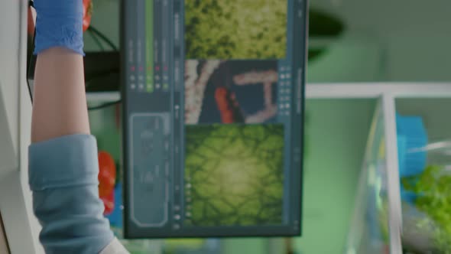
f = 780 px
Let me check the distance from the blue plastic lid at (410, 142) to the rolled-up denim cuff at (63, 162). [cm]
86 centimeters.
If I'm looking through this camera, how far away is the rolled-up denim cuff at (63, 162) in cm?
121 centimeters.
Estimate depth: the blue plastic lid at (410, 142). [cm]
176 centimeters.
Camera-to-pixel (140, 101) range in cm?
159 centimeters.
